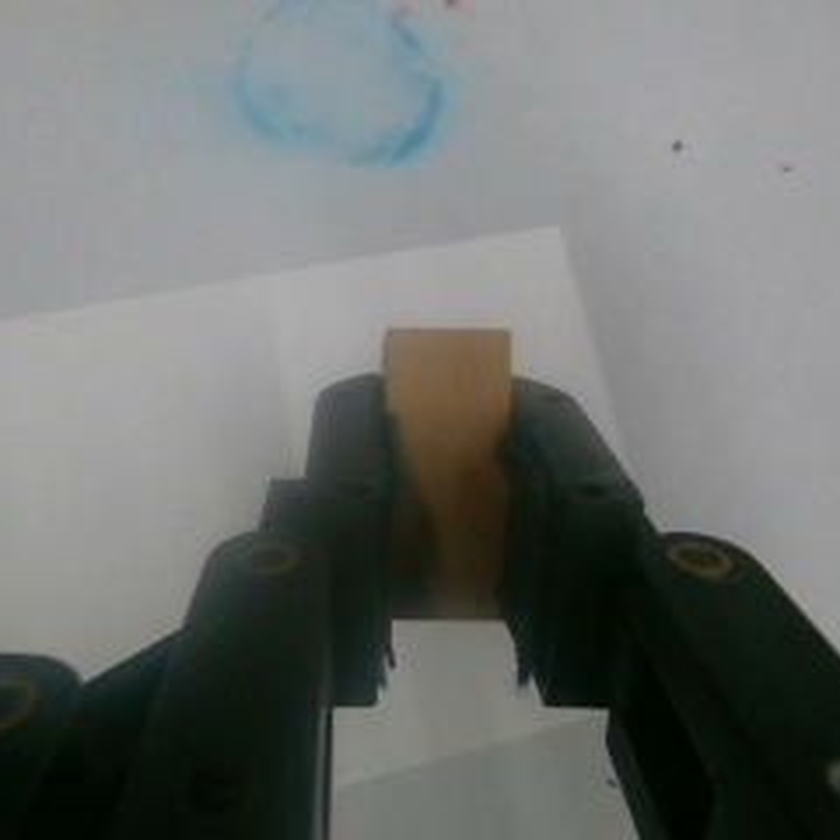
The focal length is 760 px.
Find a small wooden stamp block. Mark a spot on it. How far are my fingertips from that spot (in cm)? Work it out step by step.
Where the fingertips would meet: at (436, 464), depth ~ 11.2 cm
Small wooden stamp block: at (442, 460), depth ~ 9.6 cm
Ahead = object depth - fingertip depth = 9.6 - 11.2 = -1.6 cm
Right of the fingertips ~ -0.1 cm
Down from the fingertips ~ -0.1 cm
Total distance = sqrt(ahead**2 + right**2 + down**2) = sqrt((-1.6)**2 + (-0.1)**2 + (-0.1)**2) = 1.6 cm
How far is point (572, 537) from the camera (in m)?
0.076
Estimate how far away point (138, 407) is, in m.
0.158
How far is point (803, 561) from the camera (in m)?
0.169
